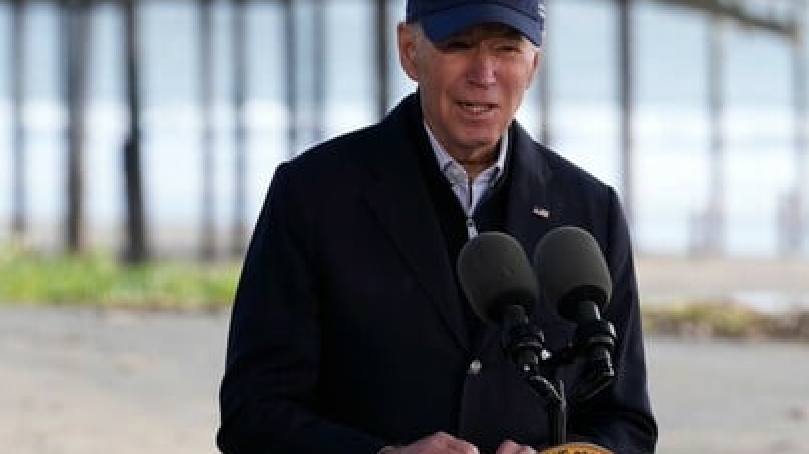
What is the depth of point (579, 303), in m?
7.277
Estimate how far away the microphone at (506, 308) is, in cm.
718.4
